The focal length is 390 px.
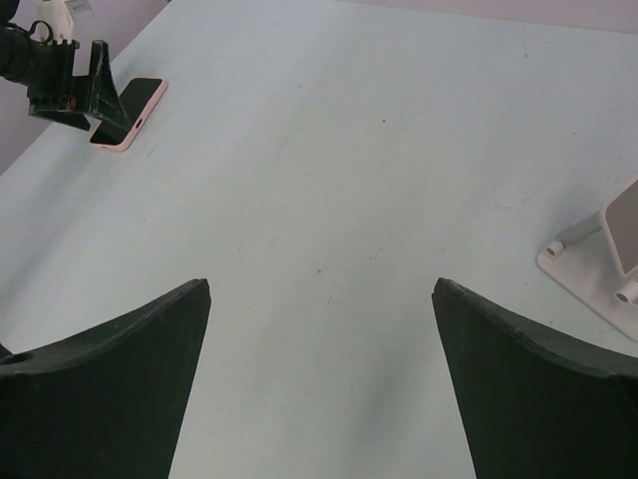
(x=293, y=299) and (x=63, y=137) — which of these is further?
(x=63, y=137)

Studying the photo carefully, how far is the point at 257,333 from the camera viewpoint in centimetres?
40.8

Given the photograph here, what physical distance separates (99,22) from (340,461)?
2.771ft

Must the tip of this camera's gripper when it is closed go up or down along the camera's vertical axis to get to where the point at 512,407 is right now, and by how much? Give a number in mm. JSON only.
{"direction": "down", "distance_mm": 21}

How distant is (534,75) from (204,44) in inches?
20.87

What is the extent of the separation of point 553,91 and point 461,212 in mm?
208

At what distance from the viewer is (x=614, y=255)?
0.286 metres

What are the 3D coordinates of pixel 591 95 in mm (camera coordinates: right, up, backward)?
(320, 175, -459)

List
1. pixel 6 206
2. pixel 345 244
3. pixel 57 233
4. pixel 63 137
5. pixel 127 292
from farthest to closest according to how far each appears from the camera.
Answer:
1. pixel 63 137
2. pixel 6 206
3. pixel 57 233
4. pixel 127 292
5. pixel 345 244

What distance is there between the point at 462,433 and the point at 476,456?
0.252 m

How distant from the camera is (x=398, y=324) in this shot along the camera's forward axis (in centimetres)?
38.2

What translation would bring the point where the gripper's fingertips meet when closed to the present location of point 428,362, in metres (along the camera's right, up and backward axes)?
(0.098, -0.095, -0.210)

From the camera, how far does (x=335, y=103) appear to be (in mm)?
541

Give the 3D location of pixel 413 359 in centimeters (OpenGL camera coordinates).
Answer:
(8.4, -11.0, -36.4)

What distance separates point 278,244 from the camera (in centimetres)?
45.3

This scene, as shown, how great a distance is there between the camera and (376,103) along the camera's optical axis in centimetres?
52.5

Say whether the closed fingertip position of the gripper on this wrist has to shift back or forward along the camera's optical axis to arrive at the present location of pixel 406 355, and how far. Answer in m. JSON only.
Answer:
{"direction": "forward", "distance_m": 0.217}

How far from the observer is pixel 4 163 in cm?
67.2

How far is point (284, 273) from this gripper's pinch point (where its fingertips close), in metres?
0.288

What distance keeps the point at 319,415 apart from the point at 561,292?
254 mm

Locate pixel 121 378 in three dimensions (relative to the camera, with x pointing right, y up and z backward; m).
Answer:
(-0.045, -0.031, -0.086)

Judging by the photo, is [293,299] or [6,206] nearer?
[293,299]

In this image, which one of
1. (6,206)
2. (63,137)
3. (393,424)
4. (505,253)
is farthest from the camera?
(63,137)

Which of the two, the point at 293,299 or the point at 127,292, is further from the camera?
the point at 127,292

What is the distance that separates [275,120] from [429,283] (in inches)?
12.51

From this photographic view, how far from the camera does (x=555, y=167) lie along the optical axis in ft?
1.392

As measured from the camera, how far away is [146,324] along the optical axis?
99 millimetres
